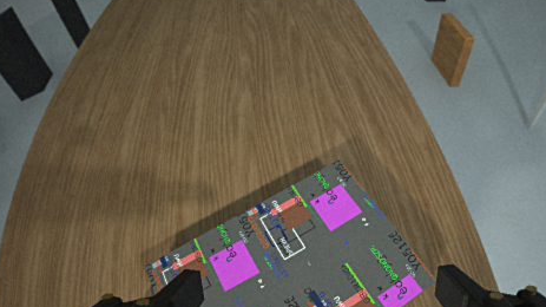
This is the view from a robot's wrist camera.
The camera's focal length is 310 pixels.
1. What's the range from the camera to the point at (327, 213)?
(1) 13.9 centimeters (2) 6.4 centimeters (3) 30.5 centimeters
3
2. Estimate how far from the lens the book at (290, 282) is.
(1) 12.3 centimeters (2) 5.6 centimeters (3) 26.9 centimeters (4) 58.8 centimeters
3
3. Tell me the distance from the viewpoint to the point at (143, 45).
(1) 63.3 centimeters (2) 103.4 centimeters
1
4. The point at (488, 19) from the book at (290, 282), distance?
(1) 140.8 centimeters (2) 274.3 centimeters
2
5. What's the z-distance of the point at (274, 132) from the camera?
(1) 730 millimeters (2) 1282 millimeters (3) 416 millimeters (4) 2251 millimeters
3
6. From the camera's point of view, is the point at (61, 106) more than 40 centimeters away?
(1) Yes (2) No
1
